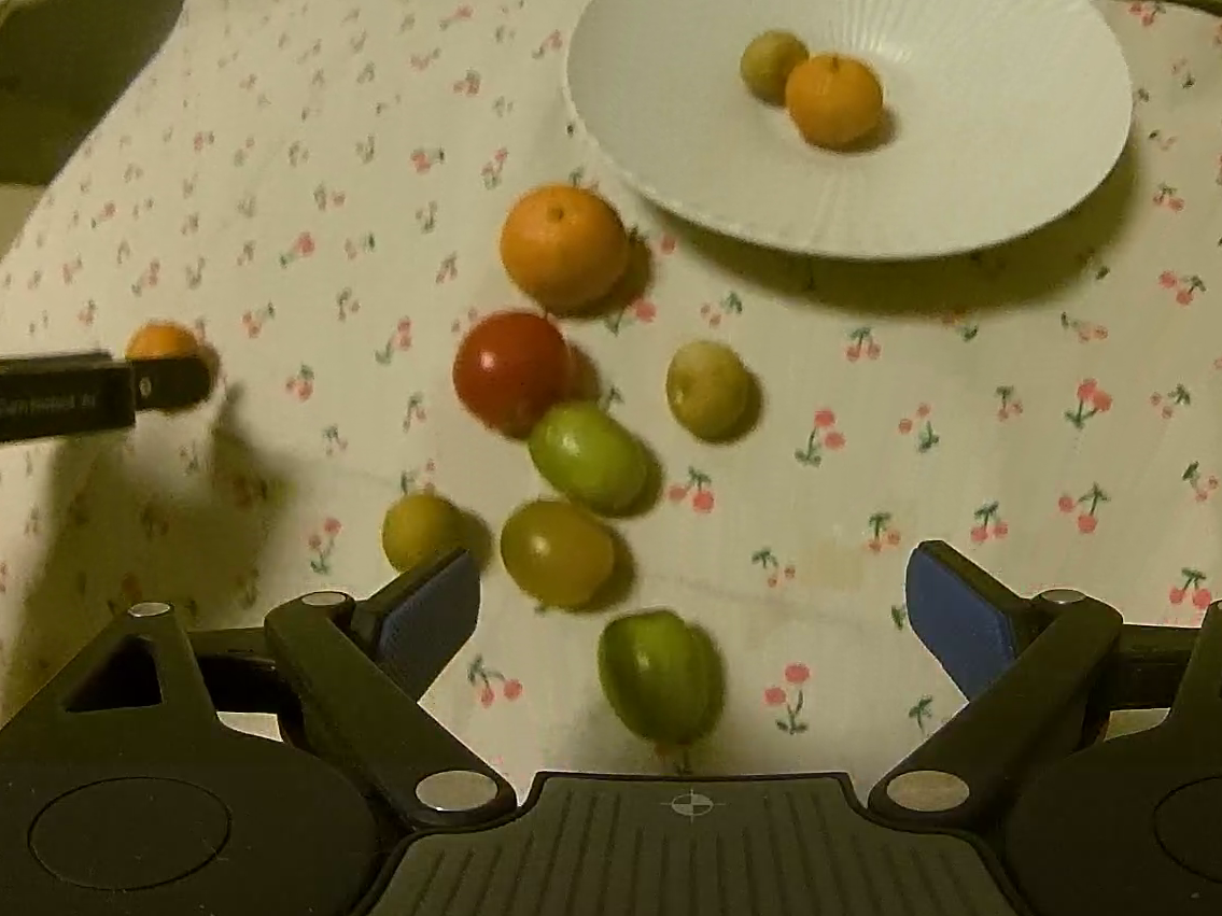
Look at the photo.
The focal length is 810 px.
the green fruit at (588, 456) length estimate - 3.6 centimetres
the green fruit at (588, 456) span across - 2.6 centimetres
closer to camera (the green fruit at (588, 456) vs the plate) - the green fruit
